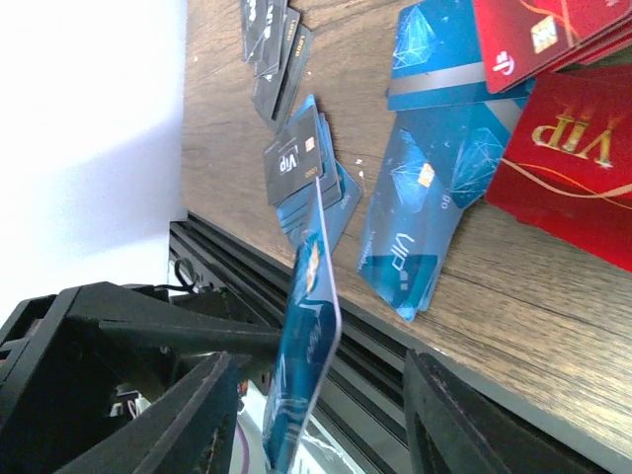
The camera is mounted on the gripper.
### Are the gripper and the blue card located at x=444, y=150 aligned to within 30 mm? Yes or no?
No.

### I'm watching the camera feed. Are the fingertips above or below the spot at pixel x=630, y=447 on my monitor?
Above.

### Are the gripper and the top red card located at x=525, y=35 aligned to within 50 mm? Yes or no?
No.

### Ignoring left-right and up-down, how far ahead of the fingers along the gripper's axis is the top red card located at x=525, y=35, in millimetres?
96 mm.

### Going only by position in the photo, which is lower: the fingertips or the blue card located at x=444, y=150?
The fingertips.

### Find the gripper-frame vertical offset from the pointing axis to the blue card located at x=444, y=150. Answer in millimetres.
Up: 31 mm.

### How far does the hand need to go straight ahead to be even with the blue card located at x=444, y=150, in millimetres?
114 mm.

